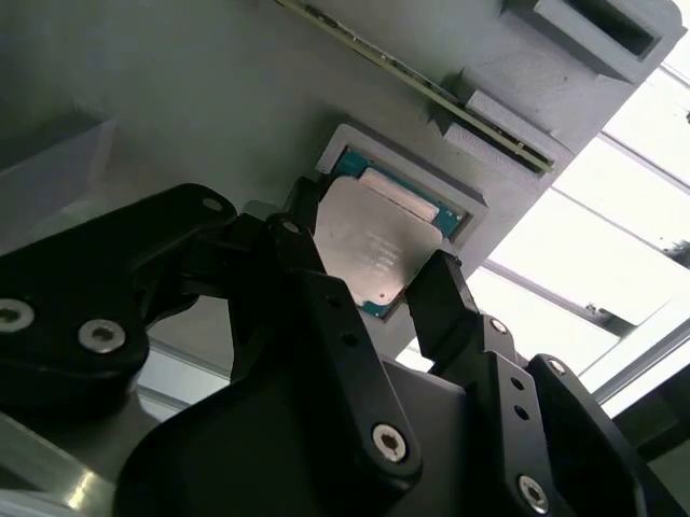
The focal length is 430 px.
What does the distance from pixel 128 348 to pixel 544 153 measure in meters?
0.115

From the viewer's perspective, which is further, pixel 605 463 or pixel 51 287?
pixel 605 463

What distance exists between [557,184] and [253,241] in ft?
0.370

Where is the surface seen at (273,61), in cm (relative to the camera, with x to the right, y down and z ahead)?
(-2.2, -6.1, 13.4)

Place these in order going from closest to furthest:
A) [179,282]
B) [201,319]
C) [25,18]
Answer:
[179,282], [25,18], [201,319]

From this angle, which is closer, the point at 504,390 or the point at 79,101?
the point at 504,390

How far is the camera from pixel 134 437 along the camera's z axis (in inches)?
2.45

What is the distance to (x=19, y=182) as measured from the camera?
4.51 inches

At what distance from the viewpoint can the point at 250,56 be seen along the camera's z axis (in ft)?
0.437

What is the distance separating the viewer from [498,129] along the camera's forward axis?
4.67 inches

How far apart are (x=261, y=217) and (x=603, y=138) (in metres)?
0.119

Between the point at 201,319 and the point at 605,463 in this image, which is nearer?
the point at 605,463

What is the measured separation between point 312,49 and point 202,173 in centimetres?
5.9

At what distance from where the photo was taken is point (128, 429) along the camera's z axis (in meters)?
0.063

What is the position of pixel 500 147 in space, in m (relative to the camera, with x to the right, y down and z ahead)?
(0.045, -0.031, 0.121)

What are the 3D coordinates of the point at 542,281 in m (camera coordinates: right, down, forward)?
(0.084, 0.011, 0.178)

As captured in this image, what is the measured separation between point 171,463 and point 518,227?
0.147 m

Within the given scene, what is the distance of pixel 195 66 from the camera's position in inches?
5.34

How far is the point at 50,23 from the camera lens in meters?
0.132

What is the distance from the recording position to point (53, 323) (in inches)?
2.46

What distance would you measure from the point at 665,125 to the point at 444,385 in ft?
0.405

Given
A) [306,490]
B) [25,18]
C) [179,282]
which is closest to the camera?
[306,490]

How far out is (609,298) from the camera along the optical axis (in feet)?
0.590
